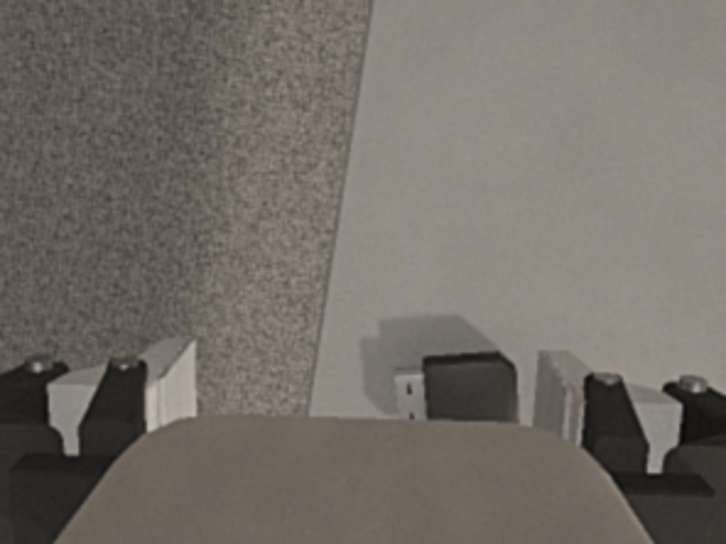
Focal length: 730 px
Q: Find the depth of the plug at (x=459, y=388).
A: 294 millimeters
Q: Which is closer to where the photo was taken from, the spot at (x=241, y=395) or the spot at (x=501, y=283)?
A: the spot at (x=501, y=283)
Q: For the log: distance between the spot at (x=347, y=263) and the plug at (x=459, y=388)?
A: 68 millimeters
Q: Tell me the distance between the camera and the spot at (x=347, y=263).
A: 296 millimeters
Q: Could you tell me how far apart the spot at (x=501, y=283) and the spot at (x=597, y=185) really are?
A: 53 millimeters
